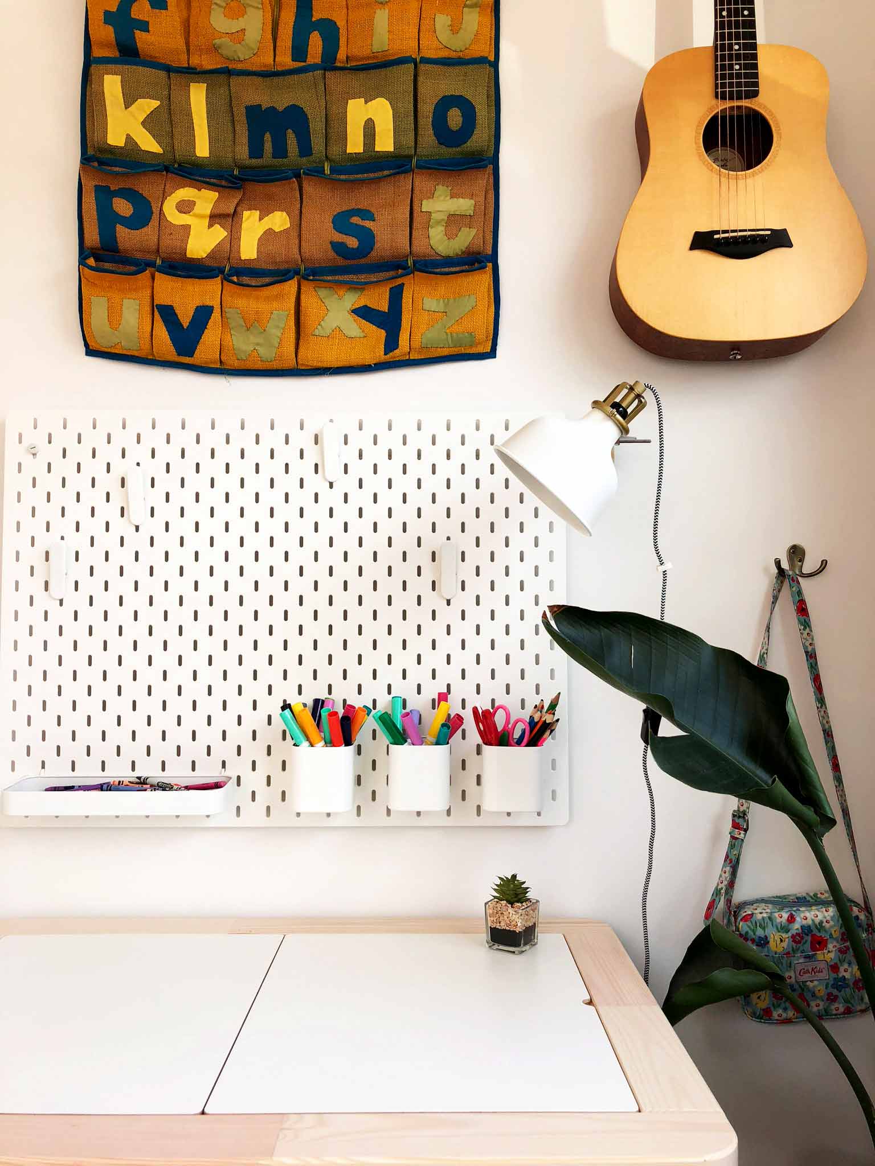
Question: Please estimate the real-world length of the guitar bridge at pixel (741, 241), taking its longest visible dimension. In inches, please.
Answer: 5.2

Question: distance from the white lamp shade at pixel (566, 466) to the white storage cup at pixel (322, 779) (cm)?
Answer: 50.3

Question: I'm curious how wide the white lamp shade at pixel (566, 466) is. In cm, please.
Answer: 13.5

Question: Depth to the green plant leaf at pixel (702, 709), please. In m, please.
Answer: 1.206

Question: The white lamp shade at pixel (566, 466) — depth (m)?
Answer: 1.330

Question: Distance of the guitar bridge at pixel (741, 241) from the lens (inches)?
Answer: 57.6

